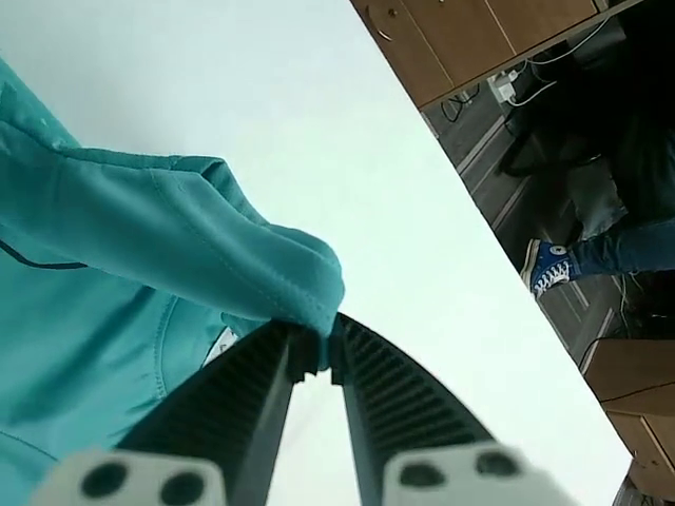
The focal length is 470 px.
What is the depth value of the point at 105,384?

Maybe 268 mm.

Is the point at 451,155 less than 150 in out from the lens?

Yep.

